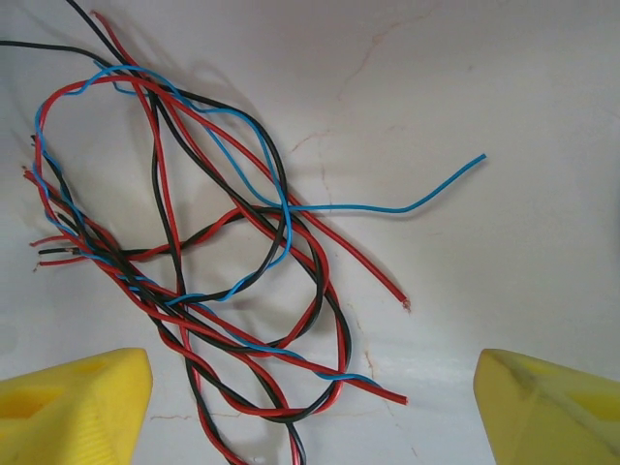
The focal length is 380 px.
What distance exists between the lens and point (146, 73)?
22.6cm

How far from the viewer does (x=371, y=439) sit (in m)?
0.18

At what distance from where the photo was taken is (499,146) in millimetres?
144

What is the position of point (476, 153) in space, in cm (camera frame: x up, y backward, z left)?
(3.1, -14.8, -6.6)

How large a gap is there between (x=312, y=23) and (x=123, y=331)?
0.23m

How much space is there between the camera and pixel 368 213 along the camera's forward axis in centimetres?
17.1

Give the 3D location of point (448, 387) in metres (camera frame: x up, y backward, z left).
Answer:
(-0.066, -0.161, -0.059)

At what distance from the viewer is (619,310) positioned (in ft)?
0.43

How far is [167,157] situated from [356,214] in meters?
0.12

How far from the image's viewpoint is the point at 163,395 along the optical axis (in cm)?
24.8

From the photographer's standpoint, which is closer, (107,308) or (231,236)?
(231,236)

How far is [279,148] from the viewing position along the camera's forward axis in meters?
0.19

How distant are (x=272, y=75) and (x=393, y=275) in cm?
11.3

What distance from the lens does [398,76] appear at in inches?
6.26

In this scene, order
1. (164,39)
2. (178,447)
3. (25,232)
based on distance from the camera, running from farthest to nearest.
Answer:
1. (25,232)
2. (178,447)
3. (164,39)

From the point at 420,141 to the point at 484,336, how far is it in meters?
0.08

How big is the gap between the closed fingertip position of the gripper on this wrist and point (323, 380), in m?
0.10

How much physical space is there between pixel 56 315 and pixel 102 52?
0.664 feet

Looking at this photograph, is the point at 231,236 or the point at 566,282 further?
the point at 231,236

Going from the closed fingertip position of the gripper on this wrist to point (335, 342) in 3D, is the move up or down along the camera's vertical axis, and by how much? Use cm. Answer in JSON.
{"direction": "down", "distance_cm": 2.0}

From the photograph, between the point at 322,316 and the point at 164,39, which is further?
the point at 164,39

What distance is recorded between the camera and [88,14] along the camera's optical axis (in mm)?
250

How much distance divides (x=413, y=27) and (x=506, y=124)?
0.180ft

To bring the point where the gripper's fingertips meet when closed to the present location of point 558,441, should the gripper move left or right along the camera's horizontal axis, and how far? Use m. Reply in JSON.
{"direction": "right", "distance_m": 0.042}

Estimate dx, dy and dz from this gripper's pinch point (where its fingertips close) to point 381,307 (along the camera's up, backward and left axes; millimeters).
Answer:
(0, -78, -32)

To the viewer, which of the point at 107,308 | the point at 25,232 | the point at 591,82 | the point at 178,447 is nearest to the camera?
the point at 591,82

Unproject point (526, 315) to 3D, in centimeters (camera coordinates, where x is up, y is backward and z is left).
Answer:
(-3.2, -14.4, -8.3)
